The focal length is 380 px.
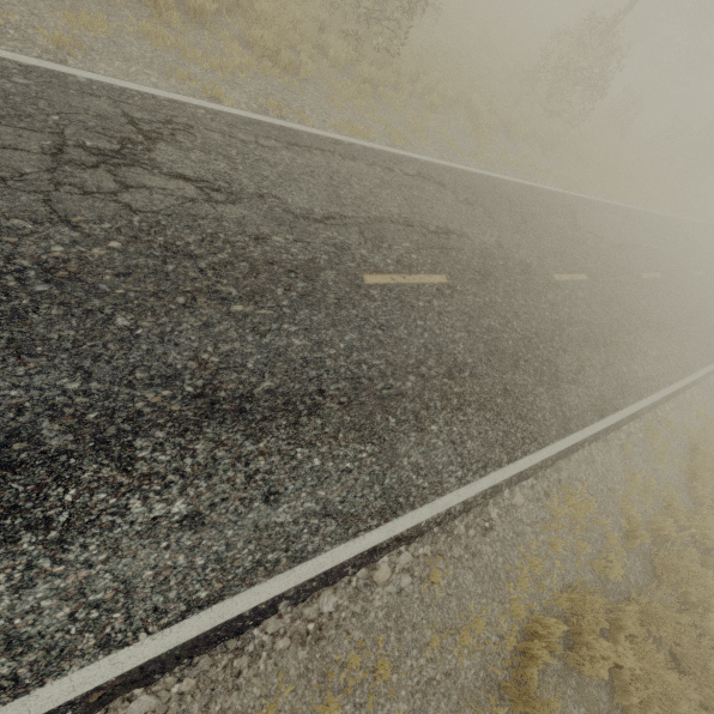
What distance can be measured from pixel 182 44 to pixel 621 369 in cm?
1176

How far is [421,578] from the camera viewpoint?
195 inches

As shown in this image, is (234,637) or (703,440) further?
(703,440)

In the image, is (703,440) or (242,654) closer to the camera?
(242,654)

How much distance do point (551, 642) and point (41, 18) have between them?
11650 millimetres

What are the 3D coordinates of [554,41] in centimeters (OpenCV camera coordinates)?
(792, -1268, 1512)

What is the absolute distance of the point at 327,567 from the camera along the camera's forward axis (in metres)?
4.30

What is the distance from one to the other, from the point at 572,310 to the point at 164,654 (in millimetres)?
10016

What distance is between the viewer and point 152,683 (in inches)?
132

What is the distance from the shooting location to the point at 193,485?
3.93 m

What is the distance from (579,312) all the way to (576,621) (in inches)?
267

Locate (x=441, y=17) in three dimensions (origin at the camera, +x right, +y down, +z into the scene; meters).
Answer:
(3.34, -13.43, 14.88)

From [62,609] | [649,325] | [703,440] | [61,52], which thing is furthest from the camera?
[649,325]

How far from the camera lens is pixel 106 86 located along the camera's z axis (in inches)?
219

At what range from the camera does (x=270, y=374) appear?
15.8 feet

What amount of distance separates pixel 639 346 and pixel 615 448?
12.9ft

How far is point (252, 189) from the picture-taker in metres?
5.99

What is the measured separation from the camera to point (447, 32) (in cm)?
1508

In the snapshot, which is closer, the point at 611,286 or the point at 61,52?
the point at 61,52

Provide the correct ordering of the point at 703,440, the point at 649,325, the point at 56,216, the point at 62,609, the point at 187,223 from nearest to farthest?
the point at 62,609 < the point at 56,216 < the point at 187,223 < the point at 703,440 < the point at 649,325

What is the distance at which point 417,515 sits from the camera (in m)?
5.11

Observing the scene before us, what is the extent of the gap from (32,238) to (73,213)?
21.7 inches

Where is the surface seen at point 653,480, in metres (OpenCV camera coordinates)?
(6.37, 2.66, 8.26)
